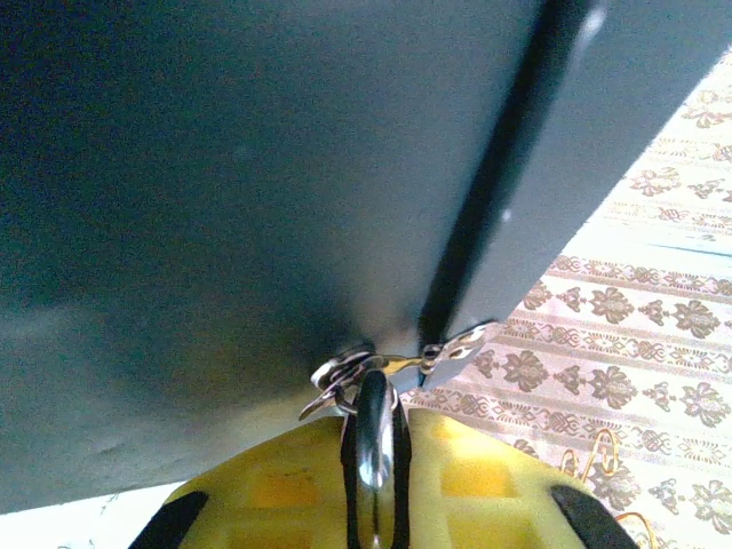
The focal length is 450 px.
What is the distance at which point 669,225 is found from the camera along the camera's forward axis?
746mm

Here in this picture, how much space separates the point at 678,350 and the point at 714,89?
15.85 inches

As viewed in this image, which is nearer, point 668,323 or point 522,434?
point 522,434

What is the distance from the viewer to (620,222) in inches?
30.20

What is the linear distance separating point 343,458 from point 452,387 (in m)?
0.663

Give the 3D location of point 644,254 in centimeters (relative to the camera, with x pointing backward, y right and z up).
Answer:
(-79.4, 49.3, 3.7)

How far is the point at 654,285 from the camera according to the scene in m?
0.768

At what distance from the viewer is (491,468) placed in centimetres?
7.1

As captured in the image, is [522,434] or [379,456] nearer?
[379,456]

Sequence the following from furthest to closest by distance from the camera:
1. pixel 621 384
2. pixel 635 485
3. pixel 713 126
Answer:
pixel 621 384 > pixel 635 485 > pixel 713 126

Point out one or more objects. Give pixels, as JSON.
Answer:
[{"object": "shiny metal ring", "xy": [374, 459]}]

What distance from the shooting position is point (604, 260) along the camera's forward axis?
0.794m

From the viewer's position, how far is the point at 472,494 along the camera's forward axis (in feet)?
0.237

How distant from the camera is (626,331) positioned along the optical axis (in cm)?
73.4

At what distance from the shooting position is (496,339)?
74.0 cm

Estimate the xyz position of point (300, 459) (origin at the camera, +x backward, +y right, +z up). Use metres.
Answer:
(-0.074, -0.012, -0.031)

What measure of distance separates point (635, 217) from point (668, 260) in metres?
0.116

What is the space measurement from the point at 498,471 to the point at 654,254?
0.876m
